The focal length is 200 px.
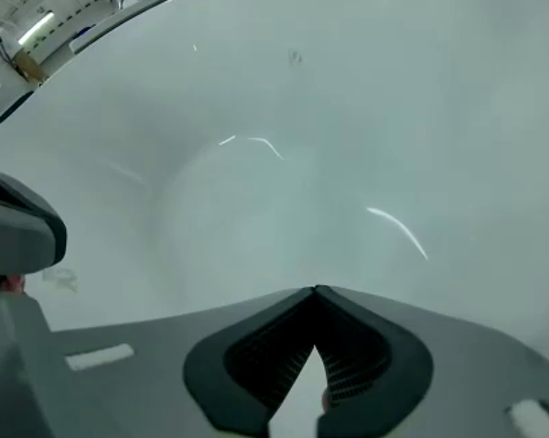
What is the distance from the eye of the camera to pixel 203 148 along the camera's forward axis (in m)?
0.65

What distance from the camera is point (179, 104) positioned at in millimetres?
613

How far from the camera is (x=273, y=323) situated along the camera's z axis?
84mm

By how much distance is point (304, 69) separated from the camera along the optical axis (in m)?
0.29

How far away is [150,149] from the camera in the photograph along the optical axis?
675 millimetres

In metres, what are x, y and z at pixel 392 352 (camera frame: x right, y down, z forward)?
(0.035, 0.044, 0.053)

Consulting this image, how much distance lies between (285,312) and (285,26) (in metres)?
0.39

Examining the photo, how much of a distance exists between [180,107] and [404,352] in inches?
30.93

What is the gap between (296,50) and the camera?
27.3 cm

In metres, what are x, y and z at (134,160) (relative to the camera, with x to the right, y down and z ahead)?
(-0.513, -0.194, 0.676)

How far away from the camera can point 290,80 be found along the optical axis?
13.32 inches

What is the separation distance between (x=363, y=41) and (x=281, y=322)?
28.2 centimetres

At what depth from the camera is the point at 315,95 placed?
0.30 meters

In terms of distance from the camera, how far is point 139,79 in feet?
1.93

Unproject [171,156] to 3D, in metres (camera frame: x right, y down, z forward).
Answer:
(-0.366, -0.207, 0.678)
